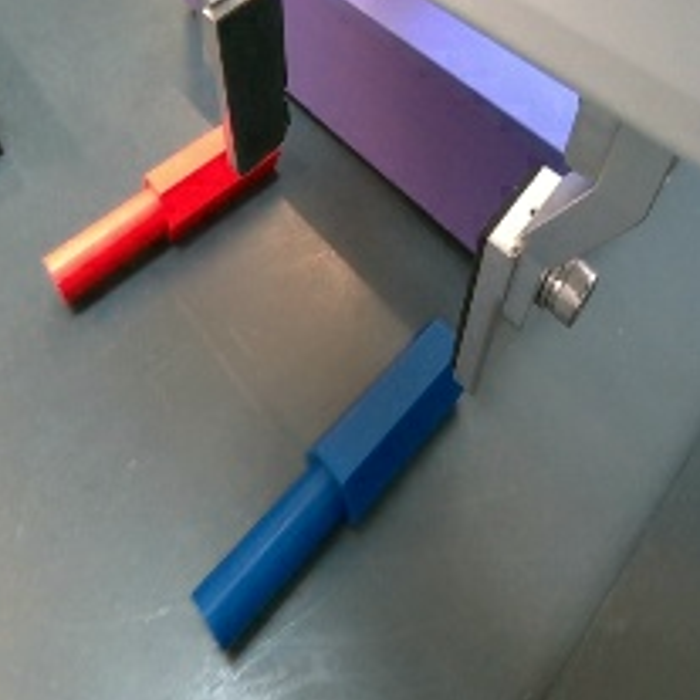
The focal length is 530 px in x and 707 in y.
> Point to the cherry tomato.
No cherry tomato in view, so I can't say.
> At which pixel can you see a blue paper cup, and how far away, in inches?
This photo doesn't show any blue paper cup.
> Is pixel (x=265, y=147) nearer to the camera than pixel (x=251, y=600), or the other way round?
pixel (x=251, y=600)
> Pixel (x=630, y=590) is it farther from camera than pixel (x=28, y=218)? Yes or no?
no
> Which object lies further away from the lens, the red peg at (x=150, y=214) or pixel (x=508, y=21)?
the red peg at (x=150, y=214)
